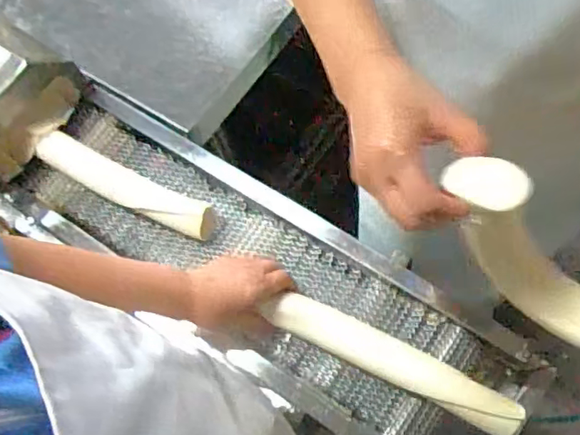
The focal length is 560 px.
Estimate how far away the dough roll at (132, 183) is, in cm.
74.2
